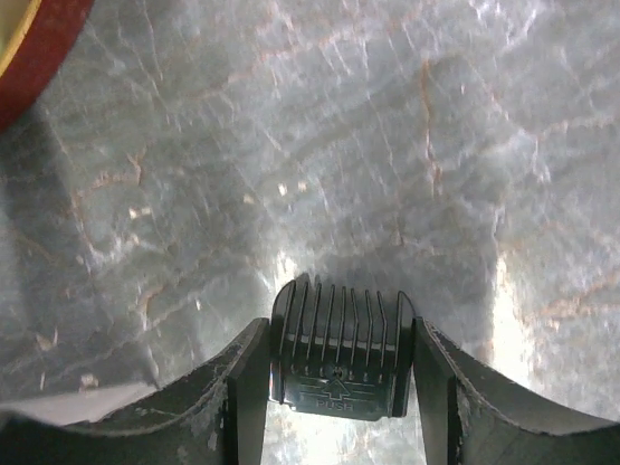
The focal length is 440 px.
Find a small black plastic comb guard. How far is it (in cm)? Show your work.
Position in the image: (343, 352)
Edge pixels: (333, 416), (348, 288)
Span in the image = √((348 − 333)² + (416 − 288)²) = 129 px
True span ≈ 4.4 cm
Depth = focal length × true span / span in the image = 440 × 4.4 / 129 = 15.0 cm
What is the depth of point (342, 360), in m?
0.140
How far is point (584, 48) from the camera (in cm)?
13.0
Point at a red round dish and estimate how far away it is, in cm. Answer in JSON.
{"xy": [46, 50], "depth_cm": 14.8}
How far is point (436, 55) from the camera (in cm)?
13.7
